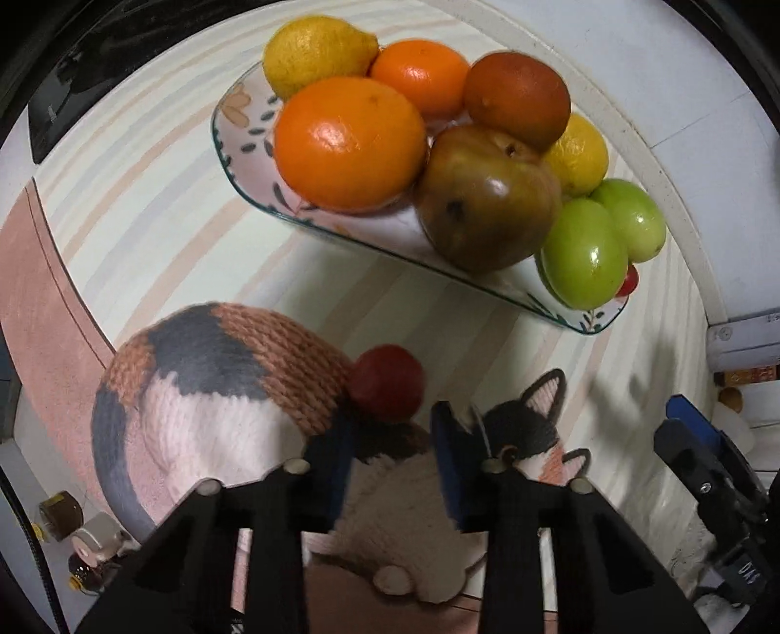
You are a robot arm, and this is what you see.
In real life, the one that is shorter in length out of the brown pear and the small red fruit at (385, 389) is the small red fruit.
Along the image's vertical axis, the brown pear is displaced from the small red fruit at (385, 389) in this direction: up.
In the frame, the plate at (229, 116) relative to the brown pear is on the left.
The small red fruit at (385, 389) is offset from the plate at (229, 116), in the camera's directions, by 3.1 in right, 5.1 in down and 0.4 in forward.
